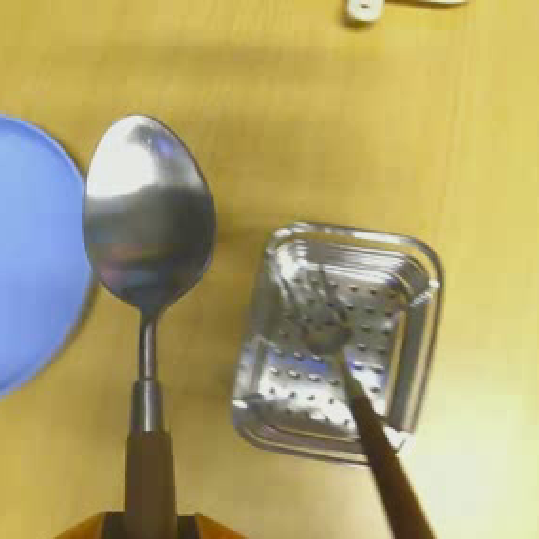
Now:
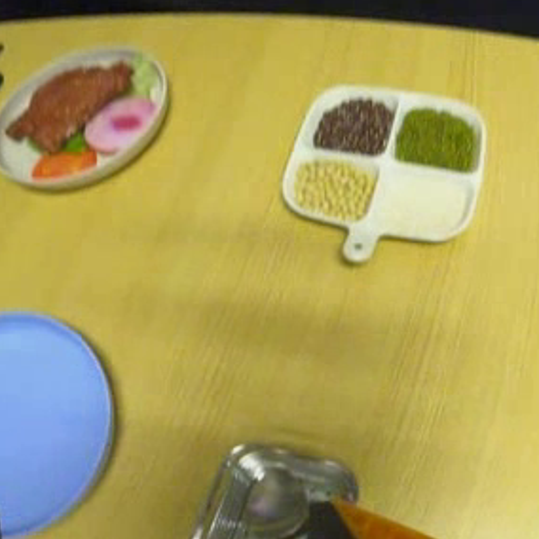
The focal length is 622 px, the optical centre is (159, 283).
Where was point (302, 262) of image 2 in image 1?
[297, 28]
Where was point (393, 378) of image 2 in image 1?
[426, 150]
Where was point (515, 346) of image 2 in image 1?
out of view
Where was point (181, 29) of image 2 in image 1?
out of view
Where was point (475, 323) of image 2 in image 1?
[506, 92]
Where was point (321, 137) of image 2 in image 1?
out of view
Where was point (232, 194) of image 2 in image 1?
out of view
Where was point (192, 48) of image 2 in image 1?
out of view
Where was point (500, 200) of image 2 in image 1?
out of view
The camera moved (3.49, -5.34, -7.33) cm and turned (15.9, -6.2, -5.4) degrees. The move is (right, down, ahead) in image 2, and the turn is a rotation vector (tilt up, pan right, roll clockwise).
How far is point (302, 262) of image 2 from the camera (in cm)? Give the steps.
In image 1: (297, 28)
Lens distortion: too large to triangulate
Depth by eye ~ 46.2 cm
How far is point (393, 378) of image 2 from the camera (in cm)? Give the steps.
In image 1: (426, 150)
Lens distortion: too large to triangulate
Depth by eye ~ 38.9 cm
